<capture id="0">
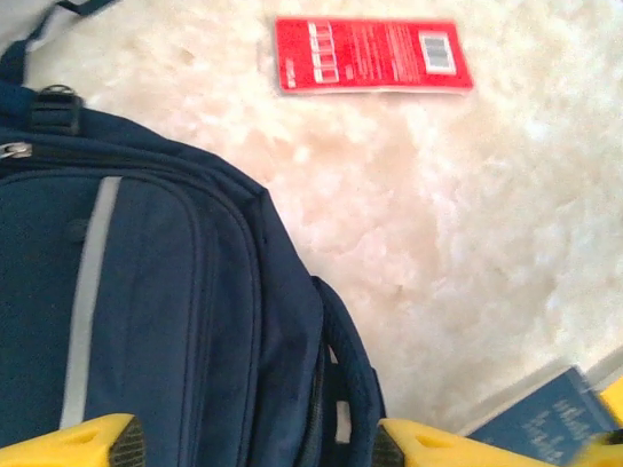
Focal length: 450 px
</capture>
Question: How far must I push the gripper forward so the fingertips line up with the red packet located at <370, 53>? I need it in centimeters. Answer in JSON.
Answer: {"result_cm": 35.2}

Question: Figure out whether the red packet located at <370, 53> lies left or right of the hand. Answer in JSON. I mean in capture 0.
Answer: {"result": "right"}

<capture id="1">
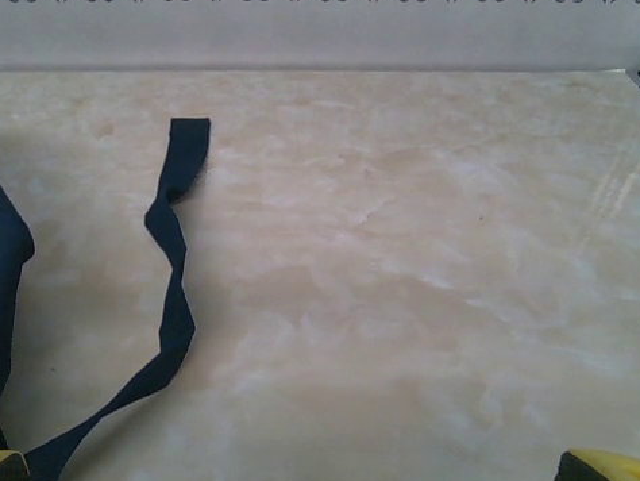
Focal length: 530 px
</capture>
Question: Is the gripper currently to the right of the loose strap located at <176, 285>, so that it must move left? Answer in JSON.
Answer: {"result": true}

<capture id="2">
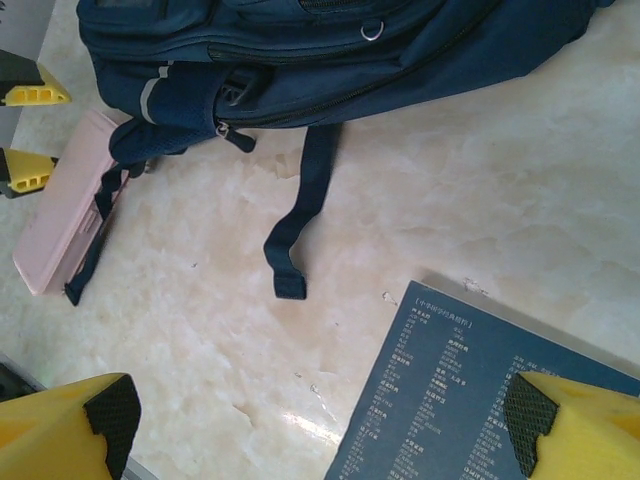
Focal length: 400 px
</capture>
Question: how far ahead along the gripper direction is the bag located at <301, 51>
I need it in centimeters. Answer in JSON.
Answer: {"result_cm": 20.8}

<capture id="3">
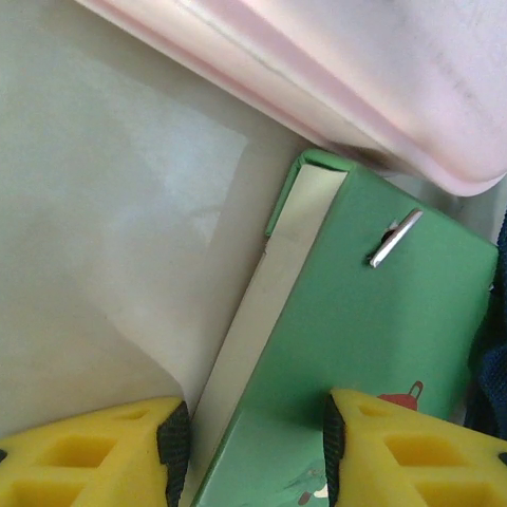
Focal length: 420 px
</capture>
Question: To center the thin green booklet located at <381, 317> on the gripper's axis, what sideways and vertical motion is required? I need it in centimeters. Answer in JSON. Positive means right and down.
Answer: {"right_cm": 2.6, "down_cm": -2.4}

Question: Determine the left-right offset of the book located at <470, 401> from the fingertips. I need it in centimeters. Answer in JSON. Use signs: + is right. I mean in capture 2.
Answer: {"right_cm": 8.1}

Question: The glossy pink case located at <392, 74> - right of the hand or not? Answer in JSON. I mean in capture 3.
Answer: {"result": true}

